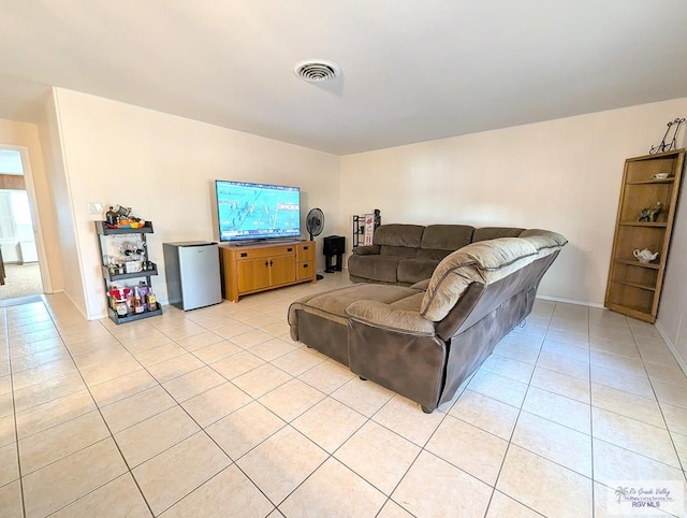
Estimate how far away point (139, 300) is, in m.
3.126
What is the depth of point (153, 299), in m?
3.213
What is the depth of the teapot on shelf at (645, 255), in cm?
302.0
